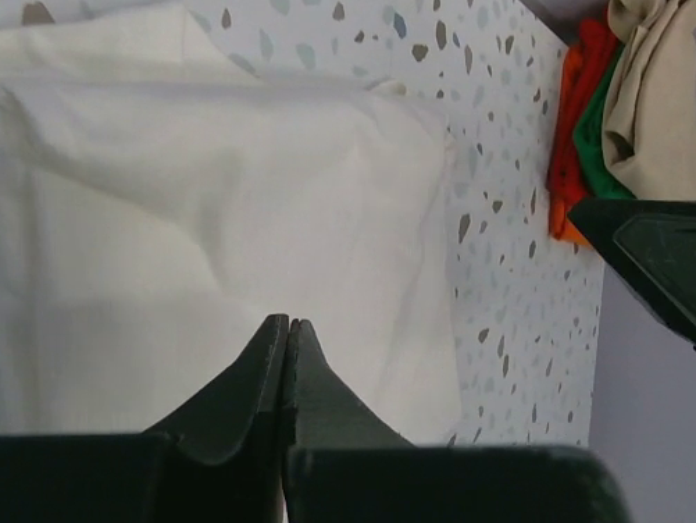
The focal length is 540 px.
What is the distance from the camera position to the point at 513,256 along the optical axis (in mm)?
490

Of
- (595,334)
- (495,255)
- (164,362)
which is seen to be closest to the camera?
(164,362)

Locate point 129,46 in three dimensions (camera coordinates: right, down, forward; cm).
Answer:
(-8.2, -8.1, 19.6)

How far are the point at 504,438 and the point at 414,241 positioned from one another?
295mm

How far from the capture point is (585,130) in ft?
1.668

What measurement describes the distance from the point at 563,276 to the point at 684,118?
0.192 meters

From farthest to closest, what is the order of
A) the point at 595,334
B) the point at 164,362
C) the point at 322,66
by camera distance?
the point at 595,334
the point at 322,66
the point at 164,362

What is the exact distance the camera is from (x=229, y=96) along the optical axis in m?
0.189

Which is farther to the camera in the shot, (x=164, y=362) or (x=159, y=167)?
(x=164, y=362)

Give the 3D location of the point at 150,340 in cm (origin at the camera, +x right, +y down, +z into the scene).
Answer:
(-7.0, 2.8, 18.9)

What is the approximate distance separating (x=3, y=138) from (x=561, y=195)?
48.7cm

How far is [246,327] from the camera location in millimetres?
225

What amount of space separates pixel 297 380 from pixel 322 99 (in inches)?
6.18

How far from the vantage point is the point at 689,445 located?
27.69 inches

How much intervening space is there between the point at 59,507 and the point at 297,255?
0.209 metres

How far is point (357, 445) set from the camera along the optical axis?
0.236 feet

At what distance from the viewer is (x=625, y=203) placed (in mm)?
236

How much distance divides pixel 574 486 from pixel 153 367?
7.07 inches

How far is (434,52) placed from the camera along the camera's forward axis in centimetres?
35.9

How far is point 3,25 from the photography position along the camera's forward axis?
0.534 ft

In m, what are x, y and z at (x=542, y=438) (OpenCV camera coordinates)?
(0.205, 0.187, 0.591)

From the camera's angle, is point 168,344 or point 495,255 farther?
point 495,255

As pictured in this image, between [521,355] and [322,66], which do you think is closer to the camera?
[322,66]
